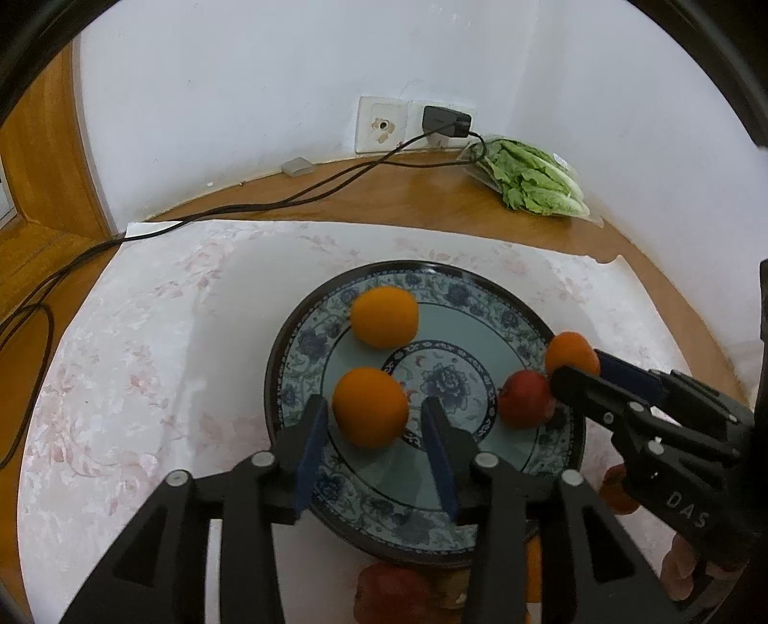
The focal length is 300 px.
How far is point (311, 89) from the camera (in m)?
0.258
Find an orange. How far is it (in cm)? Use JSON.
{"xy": [369, 402], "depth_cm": 11.3}
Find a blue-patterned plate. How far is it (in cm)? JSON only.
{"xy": [478, 334], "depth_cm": 17.7}
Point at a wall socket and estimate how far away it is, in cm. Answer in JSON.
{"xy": [388, 122], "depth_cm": 34.7}
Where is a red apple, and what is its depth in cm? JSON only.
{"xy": [526, 403], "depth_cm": 12.8}
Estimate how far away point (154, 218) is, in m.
0.242
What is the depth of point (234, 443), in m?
0.122
